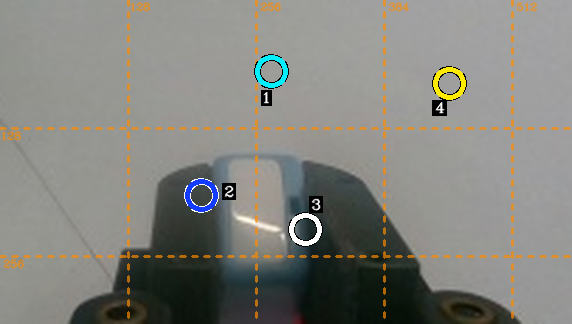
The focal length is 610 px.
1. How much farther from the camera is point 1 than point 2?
approx. 161 millimeters
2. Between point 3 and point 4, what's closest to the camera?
point 3
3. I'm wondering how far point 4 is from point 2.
approx. 183 millimeters
